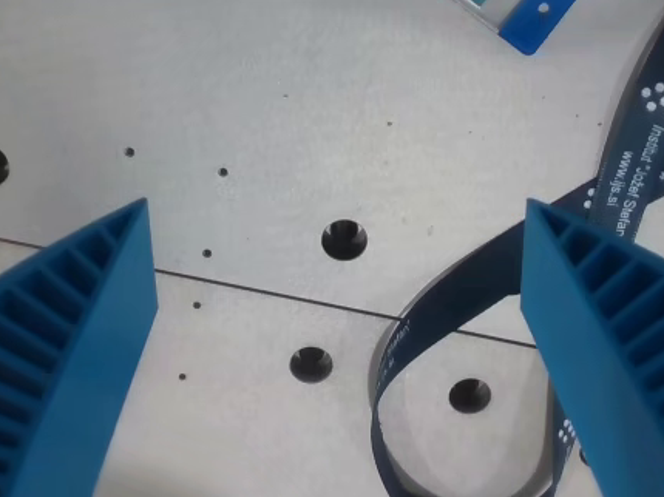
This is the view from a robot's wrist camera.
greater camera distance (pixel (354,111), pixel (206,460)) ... pixel (206,460)
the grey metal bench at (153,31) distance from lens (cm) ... 33
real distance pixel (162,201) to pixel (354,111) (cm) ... 8
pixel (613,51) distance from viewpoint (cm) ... 33
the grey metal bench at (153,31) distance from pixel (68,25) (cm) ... 3
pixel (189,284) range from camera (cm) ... 38
